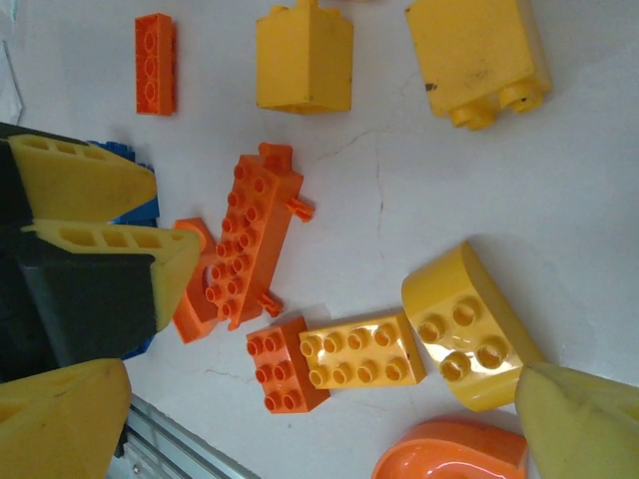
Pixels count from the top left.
Please identify which of the spot at column 468, row 96 and the spot at column 561, row 334 is nearest the camera. The spot at column 468, row 96
What's the distance from my viewpoint to the orange arch near column 449, row 454? I need it in cm. 16.2 cm
For this image, determine the depth of the spot at column 520, row 154. I need it in cm. 14.2 cm
What's farther from the viewpoint: the yellow eight-stud lego near column 361, row 349 or the spot at column 166, row 349? The spot at column 166, row 349
Hey, which is nearer the camera, the spot at column 257, row 156 or the spot at column 613, row 271? The spot at column 613, row 271
